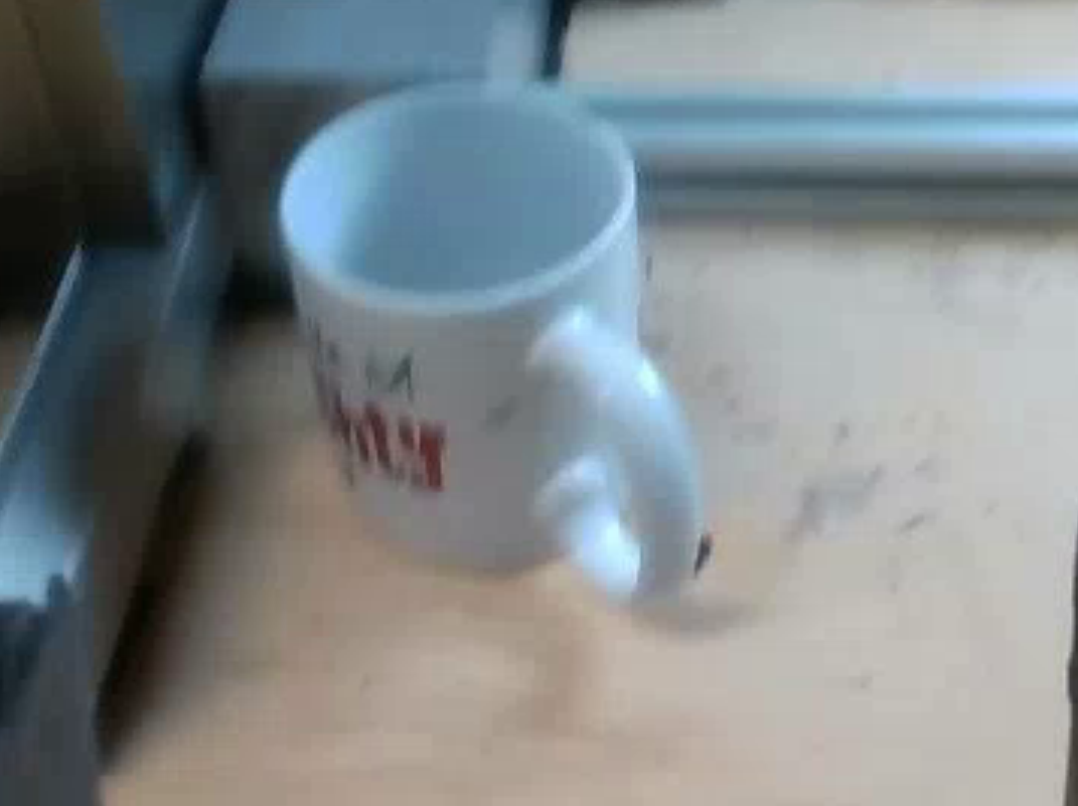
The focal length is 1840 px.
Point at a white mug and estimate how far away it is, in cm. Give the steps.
Pixel: (457, 218)
Edge pixels: (433, 89), (534, 561)
Apparent size = sqrt((534 - 433)^2 + (561 - 89)^2) = 483 px
True size ≈ 11.6 cm
Distance from the camera = focal length * true size / apparent size = 1840 * 11.6 / 483 = 44.2 cm
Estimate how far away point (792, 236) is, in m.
0.53
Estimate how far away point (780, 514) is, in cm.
45.5
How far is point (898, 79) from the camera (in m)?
0.59
